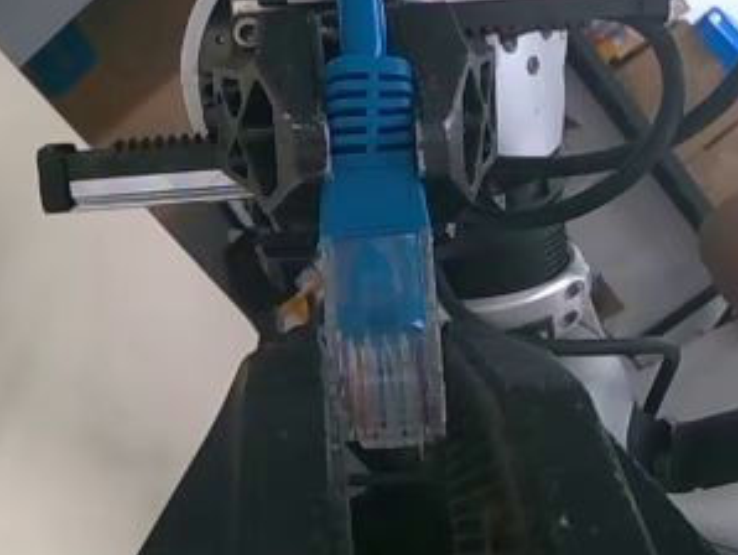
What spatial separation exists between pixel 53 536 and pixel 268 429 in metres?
0.285

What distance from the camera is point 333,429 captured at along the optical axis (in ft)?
0.250

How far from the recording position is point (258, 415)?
0.076 meters

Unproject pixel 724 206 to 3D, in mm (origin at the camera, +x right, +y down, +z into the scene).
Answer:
(315, -63, 889)

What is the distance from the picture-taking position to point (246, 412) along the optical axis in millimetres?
77

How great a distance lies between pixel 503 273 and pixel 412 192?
0.208m

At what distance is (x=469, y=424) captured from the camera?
3.27 inches

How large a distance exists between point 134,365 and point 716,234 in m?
0.590

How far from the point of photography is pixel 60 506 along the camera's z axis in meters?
0.344

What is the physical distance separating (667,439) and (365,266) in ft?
0.911

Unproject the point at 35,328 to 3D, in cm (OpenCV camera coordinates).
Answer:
(-14.2, 2.2, 41.1)

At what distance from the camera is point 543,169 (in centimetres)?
29.2

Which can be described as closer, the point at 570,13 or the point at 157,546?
the point at 157,546

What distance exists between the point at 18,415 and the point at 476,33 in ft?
0.836

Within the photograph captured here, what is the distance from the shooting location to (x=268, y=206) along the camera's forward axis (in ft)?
0.393

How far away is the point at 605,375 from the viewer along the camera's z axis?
1.063 ft

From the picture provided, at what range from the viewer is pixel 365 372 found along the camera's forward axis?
89 millimetres

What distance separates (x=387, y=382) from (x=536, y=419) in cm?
1.8

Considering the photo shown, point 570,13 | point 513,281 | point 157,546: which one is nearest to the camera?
point 157,546

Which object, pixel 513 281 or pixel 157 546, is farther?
pixel 513 281

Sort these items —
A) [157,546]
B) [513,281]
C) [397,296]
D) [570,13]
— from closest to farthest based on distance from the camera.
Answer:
[157,546] < [397,296] < [570,13] < [513,281]

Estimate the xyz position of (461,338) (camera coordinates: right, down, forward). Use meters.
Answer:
(0.009, 0.006, 0.092)
